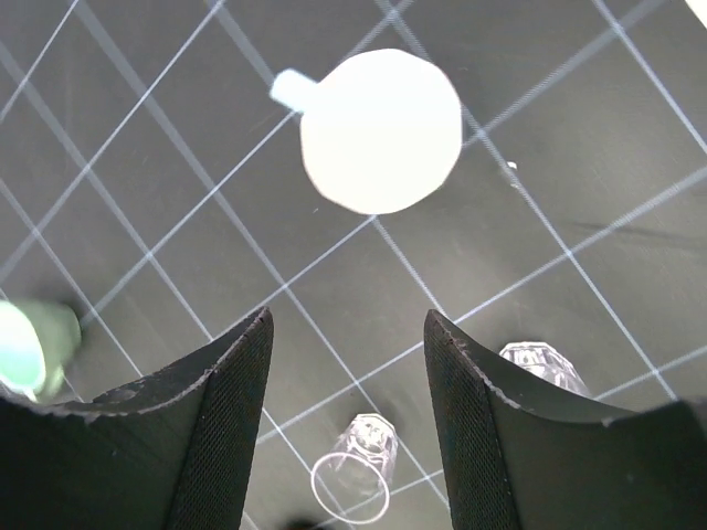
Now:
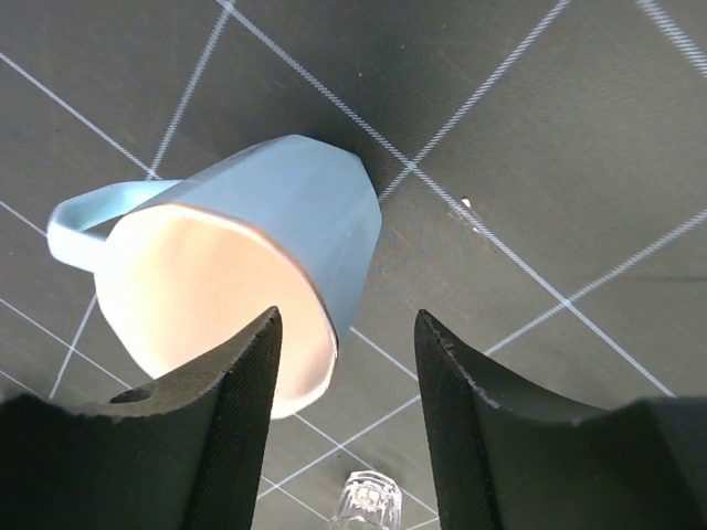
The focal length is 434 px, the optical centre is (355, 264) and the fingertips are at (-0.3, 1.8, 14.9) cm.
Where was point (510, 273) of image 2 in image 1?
[533, 224]
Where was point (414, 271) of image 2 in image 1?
[464, 213]
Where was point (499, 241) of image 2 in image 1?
[530, 197]
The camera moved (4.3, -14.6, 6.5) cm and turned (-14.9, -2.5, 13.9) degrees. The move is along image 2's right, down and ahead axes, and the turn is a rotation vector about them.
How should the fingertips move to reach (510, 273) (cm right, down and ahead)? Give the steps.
Same point in image 1: (533, 224)
Lens distortion: small
With the camera's turn undone = (533, 224) rotated by (14.9, 2.5, -13.9) degrees = (539, 54)
Shift in y = 54 - 273 = -219 px
Pixels from centre = 54 - 264 = -210 px
Depth = (focal length * move down - pixels from centre * move ahead) / shift = (434 * (-14.6) - (-210) * 6.5) / (-219) = (-6336.4 - (-1365)) / (-219) = -4971.4 / (-219) = 22.7 cm
Right of the camera = (x - centre x) * depth / focal length = (510 - 355) * 22.7 / 434 = 8.1 cm
Down from the camera = (y - centre y) * depth / focal length = (273 - 264) * 22.7 / 434 = 0.5 cm
From the fingertips = (right, down, depth) - fingertips = (8.1, 0.5, 22.7) - (-0.3, 1.8, 14.9) = (8.4, -1.3, 7.8) cm
Between the fingers? no
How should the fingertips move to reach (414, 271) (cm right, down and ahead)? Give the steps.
Same point in image 1: (464, 213)
Lens distortion: small
With the camera's turn undone = (464, 213) rotated by (14.9, 2.5, -13.9) degrees = (462, 62)
Shift in y = 62 - 271 = -209 px
Pixels from centre = 62 - 264 = -202 px
Depth = (focal length * move down - pixels from centre * move ahead) / shift = (434 * (-14.6) - (-202) * 6.5) / (-209) = (-6336.4 - (-1313)) / (-209) = -5023.4 / (-209) = 24.0 cm
Right of the camera = (x - centre x) * depth / focal length = (414 - 355) * 24.0 / 434 = 3.3 cm
Down from the camera = (y - centre y) * depth / focal length = (271 - 264) * 24.0 / 434 = 0.4 cm
From the fingertips = (right, down, depth) - fingertips = (3.3, 0.4, 24.0) - (-0.3, 1.8, 14.9) = (3.6, -1.4, 9.1) cm
Between the fingers? no
